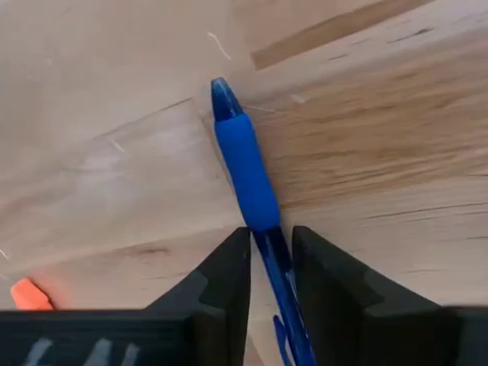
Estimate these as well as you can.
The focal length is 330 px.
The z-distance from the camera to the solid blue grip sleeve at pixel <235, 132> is 8.0 centimetres.
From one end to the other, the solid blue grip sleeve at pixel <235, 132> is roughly 3.1 centimetres.
